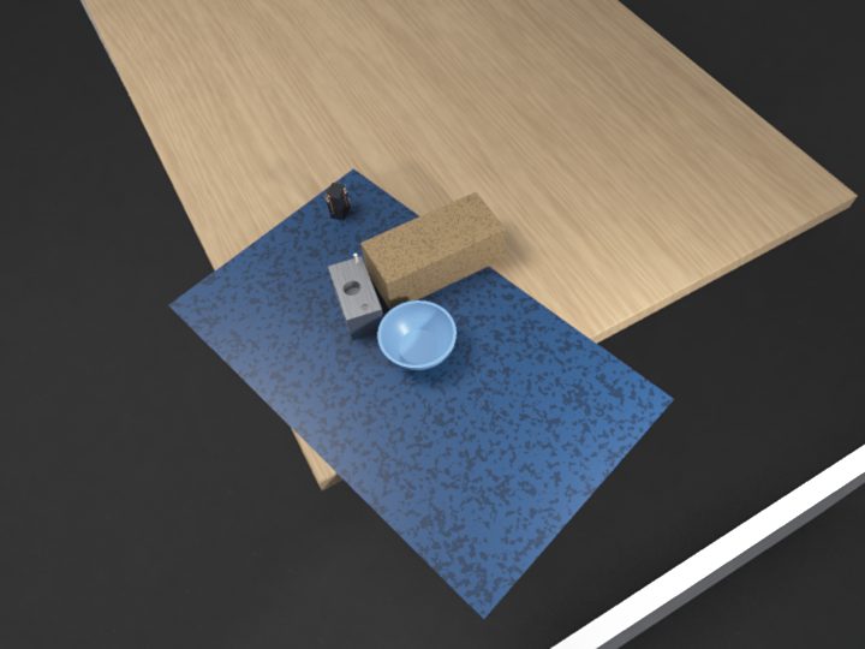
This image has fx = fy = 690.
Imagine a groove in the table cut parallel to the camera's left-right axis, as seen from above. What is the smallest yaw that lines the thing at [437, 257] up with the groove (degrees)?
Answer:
29
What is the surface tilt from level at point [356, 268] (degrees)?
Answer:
1
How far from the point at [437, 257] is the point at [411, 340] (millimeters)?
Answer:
119
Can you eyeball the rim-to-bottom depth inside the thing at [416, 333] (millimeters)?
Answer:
34
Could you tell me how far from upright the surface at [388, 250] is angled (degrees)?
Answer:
90
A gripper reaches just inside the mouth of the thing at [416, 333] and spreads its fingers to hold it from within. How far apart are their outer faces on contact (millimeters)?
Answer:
97
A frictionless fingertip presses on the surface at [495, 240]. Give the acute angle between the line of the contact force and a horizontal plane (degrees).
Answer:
1
